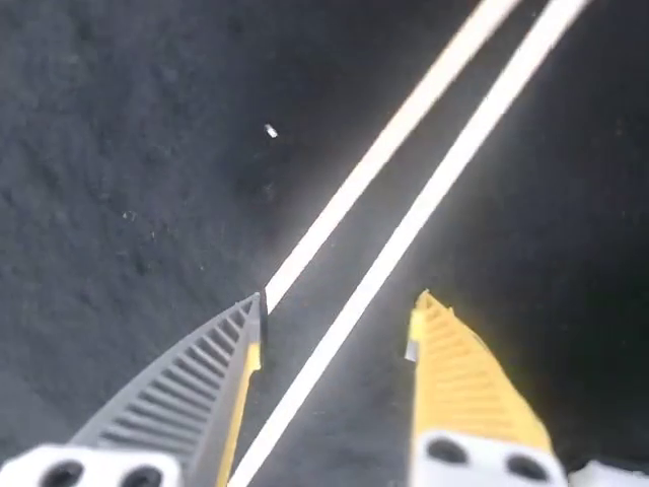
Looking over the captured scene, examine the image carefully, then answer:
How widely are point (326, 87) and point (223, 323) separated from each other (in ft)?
0.230

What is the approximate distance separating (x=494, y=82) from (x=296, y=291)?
84 millimetres

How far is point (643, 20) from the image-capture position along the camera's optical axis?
117 millimetres

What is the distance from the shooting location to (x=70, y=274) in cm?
15.6

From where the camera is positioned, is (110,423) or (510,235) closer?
(110,423)

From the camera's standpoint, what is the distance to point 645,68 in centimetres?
12.0

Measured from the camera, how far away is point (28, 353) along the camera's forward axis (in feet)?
0.549

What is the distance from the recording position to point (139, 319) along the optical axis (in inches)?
6.25

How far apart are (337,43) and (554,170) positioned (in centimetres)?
7.0

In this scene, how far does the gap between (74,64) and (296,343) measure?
10.9cm

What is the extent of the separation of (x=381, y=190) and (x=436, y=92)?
3.1 cm

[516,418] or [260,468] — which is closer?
[516,418]

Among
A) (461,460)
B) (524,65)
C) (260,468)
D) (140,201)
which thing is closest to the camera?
(461,460)

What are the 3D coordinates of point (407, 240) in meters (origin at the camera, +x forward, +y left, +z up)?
(0.140, -0.029, -0.001)

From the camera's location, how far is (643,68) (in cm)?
12.0

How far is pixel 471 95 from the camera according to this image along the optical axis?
0.414 ft

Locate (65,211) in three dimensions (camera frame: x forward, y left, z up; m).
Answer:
(0.150, 0.080, 0.008)

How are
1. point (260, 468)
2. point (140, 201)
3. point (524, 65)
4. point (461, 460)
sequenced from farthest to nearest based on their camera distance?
point (260, 468), point (140, 201), point (524, 65), point (461, 460)

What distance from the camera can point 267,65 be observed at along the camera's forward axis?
13.0 cm

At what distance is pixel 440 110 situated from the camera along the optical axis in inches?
5.05

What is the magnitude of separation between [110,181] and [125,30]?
0.146ft

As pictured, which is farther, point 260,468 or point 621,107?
point 260,468

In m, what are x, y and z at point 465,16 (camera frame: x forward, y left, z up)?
(0.121, -0.040, 0.058)
